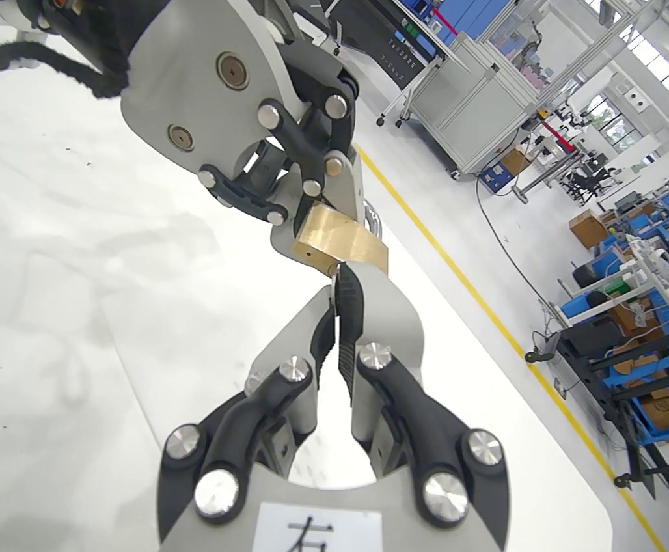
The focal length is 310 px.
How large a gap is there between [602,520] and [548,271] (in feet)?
11.27

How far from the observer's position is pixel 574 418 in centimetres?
198.3

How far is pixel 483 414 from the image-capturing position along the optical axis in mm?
390

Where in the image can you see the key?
[334, 273]

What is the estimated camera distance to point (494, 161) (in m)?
3.39

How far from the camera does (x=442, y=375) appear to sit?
383 millimetres

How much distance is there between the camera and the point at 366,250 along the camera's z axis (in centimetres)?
16.3

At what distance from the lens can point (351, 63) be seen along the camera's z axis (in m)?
3.25

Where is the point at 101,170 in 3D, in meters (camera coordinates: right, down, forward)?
(-0.221, -0.101, 0.278)

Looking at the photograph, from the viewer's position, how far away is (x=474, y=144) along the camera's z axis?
2.93 meters

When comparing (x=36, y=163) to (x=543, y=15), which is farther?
(x=543, y=15)

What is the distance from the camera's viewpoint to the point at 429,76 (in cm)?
291.4

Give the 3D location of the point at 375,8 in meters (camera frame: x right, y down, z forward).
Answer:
(0.359, -2.287, 2.590)

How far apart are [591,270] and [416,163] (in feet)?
8.92

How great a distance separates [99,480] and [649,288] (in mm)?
3318

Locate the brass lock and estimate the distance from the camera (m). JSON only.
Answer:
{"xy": [342, 248], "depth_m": 0.153}

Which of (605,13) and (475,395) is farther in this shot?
(605,13)

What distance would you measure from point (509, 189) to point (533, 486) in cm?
438.3

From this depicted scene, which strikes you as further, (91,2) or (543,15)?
(543,15)
